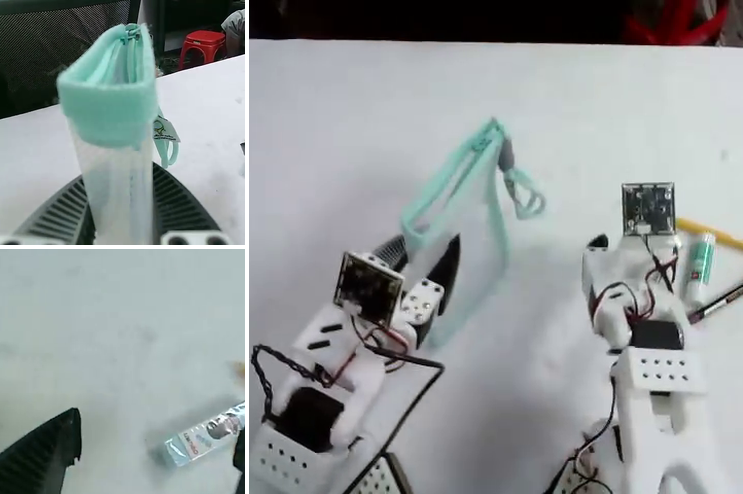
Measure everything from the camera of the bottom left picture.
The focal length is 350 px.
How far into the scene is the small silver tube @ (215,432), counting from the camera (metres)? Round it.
0.20 m.
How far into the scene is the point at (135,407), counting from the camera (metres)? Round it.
0.21 m.
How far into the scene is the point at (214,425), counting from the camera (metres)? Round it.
0.20 m.
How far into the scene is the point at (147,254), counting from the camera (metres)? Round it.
0.25 m.
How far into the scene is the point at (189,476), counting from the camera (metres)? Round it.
0.20 m.
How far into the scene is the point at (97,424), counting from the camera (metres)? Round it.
0.20 m.
